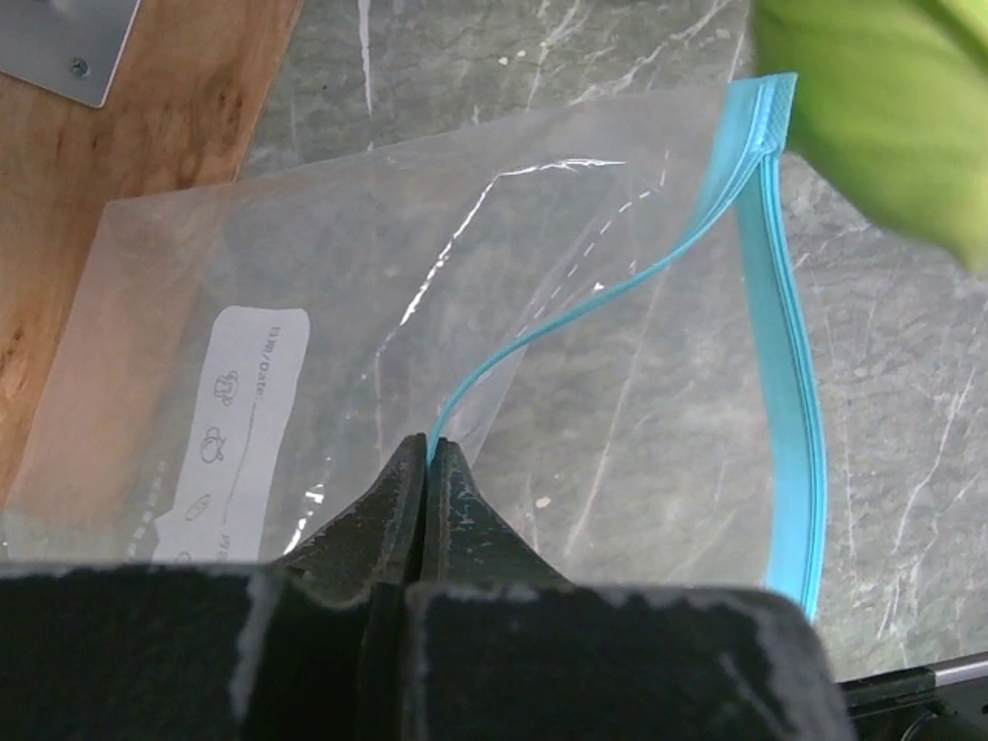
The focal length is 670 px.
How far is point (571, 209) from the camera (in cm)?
37.5
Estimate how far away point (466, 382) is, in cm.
35.6
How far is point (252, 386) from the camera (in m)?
0.331
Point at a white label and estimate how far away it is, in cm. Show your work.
Position in the image: (212, 525)
Edge pixels: (192, 426), (279, 446)
Size in the image = sqrt((279 - 192)^2 + (446 - 426)^2) = 89 px
True size ≈ 4.3 cm
Depth = focal length * true size / size in the image = 670 * 4.3 / 89 = 32.4 cm
